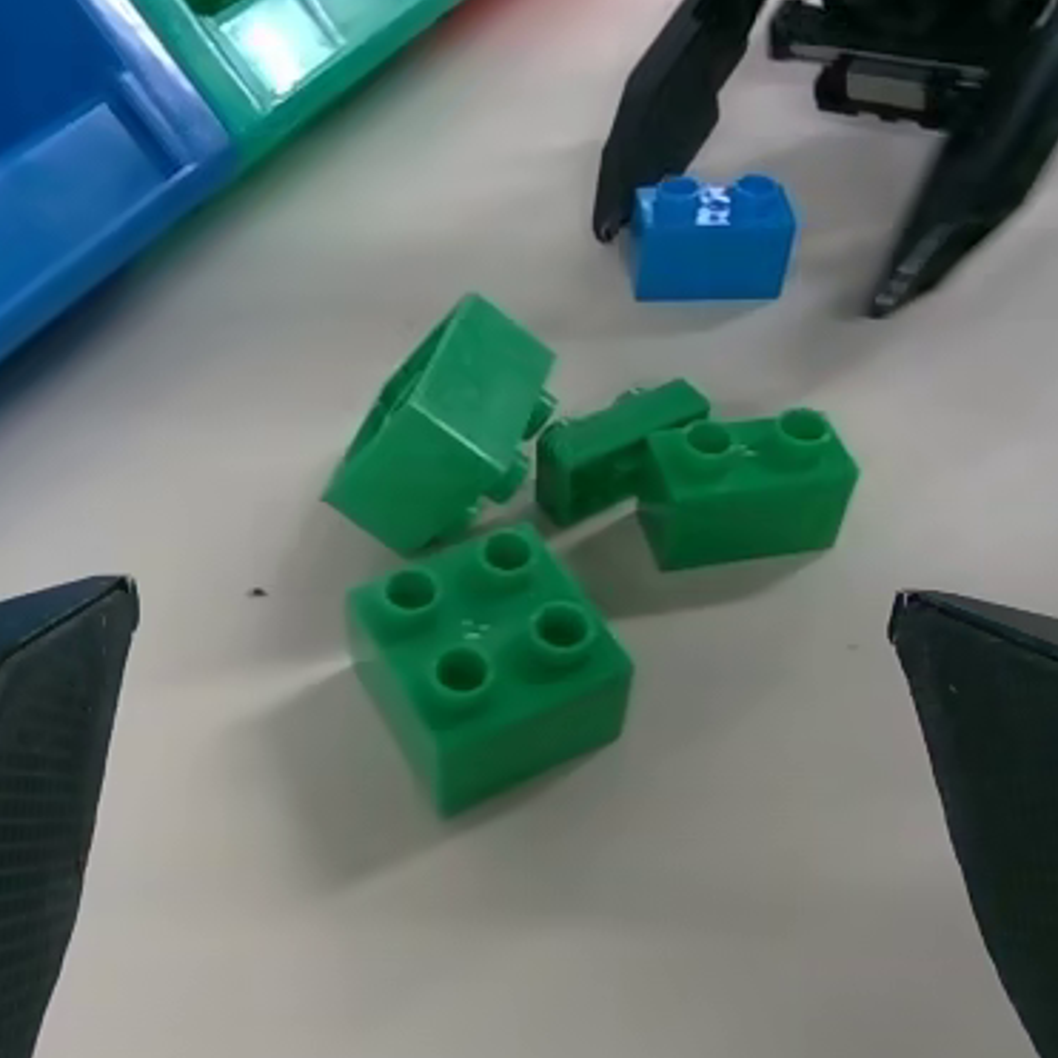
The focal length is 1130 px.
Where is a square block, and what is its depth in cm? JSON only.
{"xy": [757, 489], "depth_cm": 18.1}
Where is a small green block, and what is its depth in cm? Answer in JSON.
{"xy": [489, 663], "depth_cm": 15.3}
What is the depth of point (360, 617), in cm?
16.4
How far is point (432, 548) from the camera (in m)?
0.196
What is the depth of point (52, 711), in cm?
8.0
